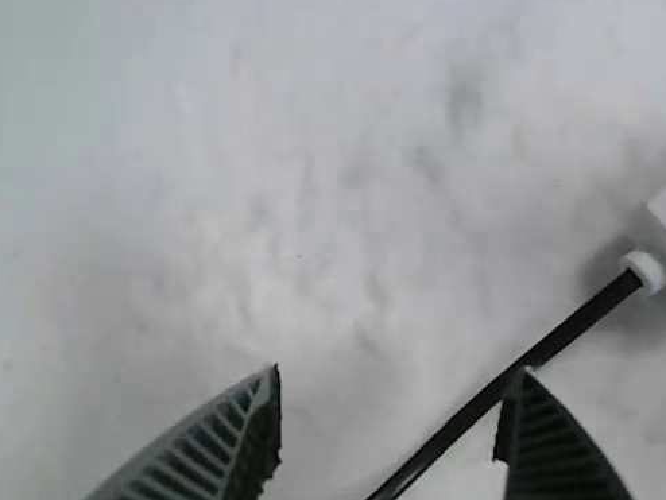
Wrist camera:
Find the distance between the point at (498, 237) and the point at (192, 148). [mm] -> around 113 millimetres
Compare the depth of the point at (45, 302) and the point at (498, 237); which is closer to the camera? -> the point at (498, 237)
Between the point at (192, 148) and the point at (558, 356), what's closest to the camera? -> the point at (558, 356)
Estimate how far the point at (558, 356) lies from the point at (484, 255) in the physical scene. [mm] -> around 35 millimetres
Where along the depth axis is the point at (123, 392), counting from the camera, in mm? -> around 199 millimetres
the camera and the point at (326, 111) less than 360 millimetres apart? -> yes
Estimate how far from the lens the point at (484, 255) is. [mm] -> around 179 millimetres
